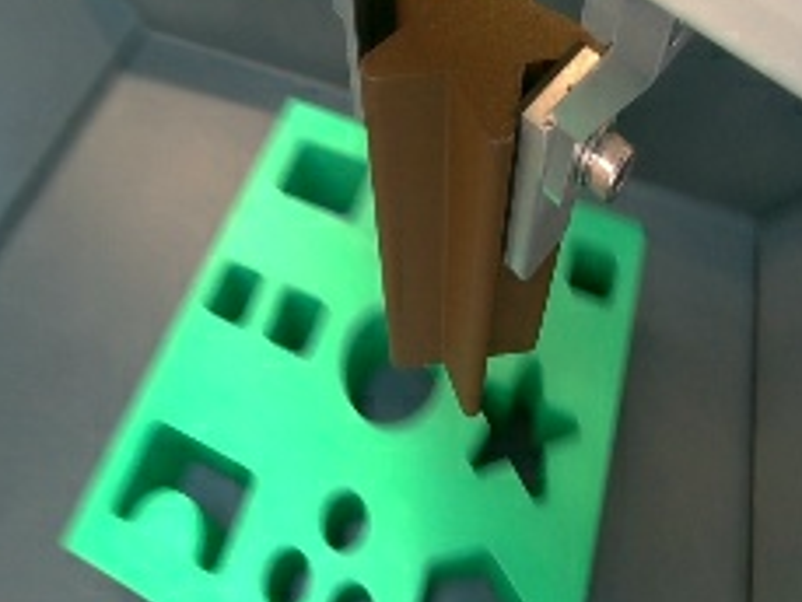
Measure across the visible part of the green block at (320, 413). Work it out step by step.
Actual size ~ 23.0 cm
Opposite edges: (159, 356), (601, 514)
Size in pixels = sqrt((601 - 159)**2 + (514 - 356)**2) = 469 px
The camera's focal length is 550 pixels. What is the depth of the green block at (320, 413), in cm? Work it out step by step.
Depth = focal length * actual size / size in pixels = 550 * 23.0 / 469 = 27.0 cm
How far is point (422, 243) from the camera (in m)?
0.146
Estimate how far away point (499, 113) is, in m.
0.107
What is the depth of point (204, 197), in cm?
39.5
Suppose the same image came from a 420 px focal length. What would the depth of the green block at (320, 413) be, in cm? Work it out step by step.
Depth = focal length * actual size / size in pixels = 420 * 23.0 / 469 = 20.6 cm
